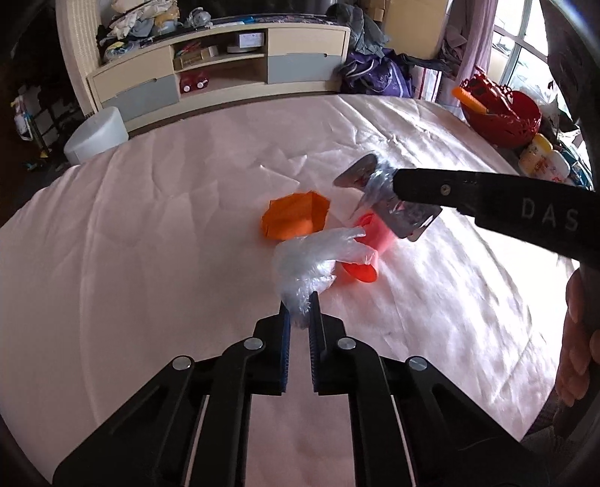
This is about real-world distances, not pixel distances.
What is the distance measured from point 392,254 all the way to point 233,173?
6.13 inches

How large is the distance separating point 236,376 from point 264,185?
6.50 inches

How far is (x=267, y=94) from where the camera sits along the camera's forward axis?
1.142 metres

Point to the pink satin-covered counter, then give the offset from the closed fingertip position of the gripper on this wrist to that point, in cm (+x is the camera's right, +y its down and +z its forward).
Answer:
[150,243], offset (-12.0, -3.3, 2.6)

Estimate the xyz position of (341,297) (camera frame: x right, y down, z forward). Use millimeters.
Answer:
(27, 37, 148)

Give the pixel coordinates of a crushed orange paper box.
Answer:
(296,215)

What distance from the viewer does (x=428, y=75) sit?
3.491 ft

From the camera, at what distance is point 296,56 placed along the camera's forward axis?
97.9 centimetres

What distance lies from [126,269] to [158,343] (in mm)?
66

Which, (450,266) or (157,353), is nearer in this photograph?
(157,353)

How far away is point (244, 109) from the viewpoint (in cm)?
27.7

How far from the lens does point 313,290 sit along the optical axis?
114 mm

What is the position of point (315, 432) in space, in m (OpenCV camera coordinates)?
(0.009, 0.111, 0.100)

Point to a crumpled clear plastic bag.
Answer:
(311, 262)

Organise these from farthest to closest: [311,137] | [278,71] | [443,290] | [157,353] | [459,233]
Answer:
1. [278,71]
2. [311,137]
3. [459,233]
4. [443,290]
5. [157,353]

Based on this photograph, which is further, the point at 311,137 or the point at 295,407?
the point at 311,137

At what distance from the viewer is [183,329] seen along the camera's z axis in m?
0.127

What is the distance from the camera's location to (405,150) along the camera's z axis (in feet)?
0.822

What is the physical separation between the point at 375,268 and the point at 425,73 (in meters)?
1.639

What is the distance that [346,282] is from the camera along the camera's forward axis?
0.505ft
